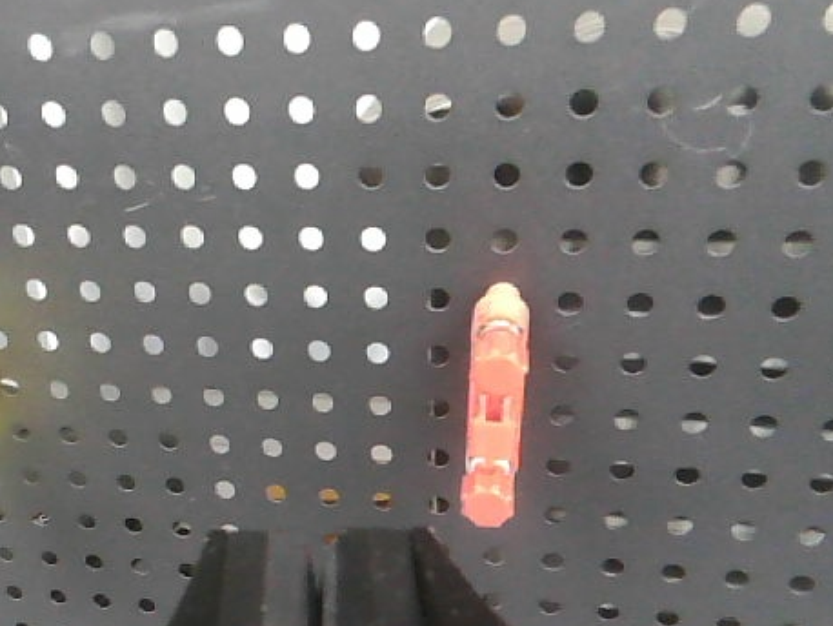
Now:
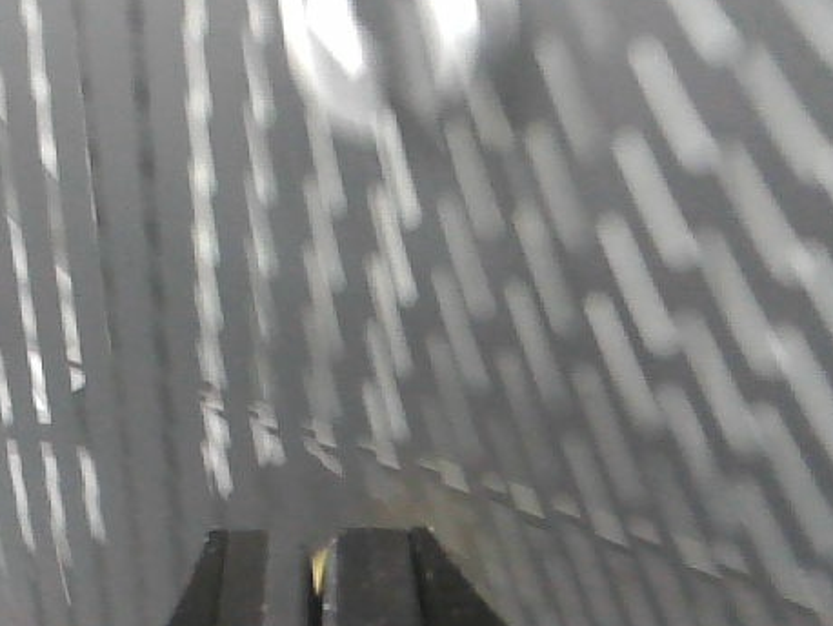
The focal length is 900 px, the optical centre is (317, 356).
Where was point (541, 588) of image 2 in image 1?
[126, 347]
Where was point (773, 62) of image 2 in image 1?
out of view
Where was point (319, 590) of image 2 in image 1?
on the gripper
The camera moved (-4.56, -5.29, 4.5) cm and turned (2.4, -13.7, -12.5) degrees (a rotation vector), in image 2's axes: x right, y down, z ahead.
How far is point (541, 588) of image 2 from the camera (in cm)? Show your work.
Same point in image 1: (126, 347)
Lens distortion: small
Without the rotation = (126, 347) rotated by (-2.4, 13.7, 12.5) degrees = (345, 367)
Parallax in y = 367 - 588 = -221 px
Pixels from centre = 367 - 356 = 11 px
Depth = (focal length * move down - pixels from centre * move ahead) / parallax = (900 * (-5.29) - 11 * 4.5) / (-221) = (-4761 - 49.5) / (-221) = -4810.5 / (-221) = 21.8 cm
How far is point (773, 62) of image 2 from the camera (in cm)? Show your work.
Same point in image 1: out of view, so can't triangulate
Depth ~ 15.6 cm
